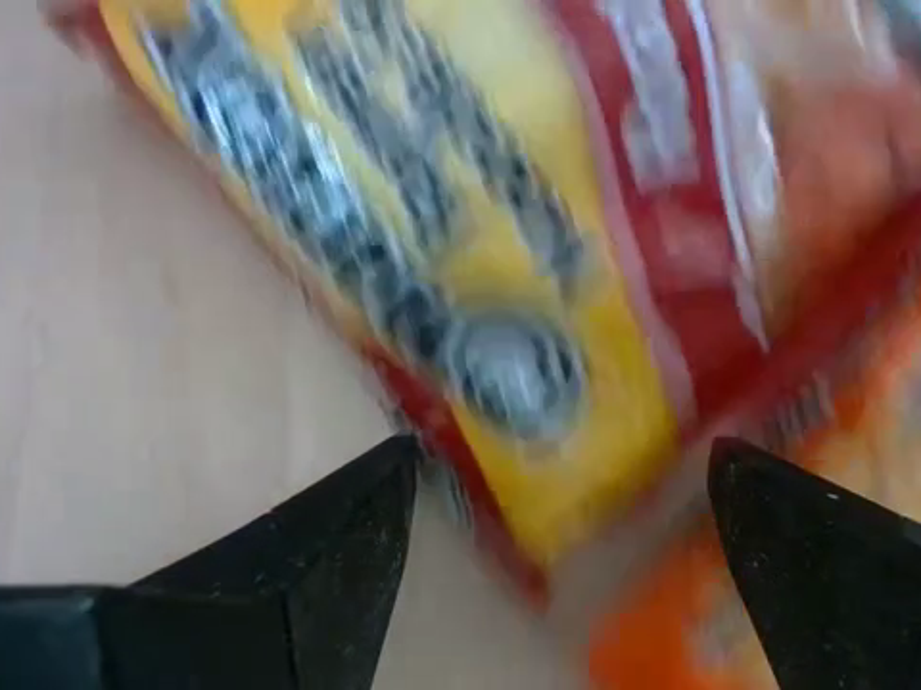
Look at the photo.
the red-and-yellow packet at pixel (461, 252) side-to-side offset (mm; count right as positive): -16
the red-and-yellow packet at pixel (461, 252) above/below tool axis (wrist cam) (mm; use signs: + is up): 38
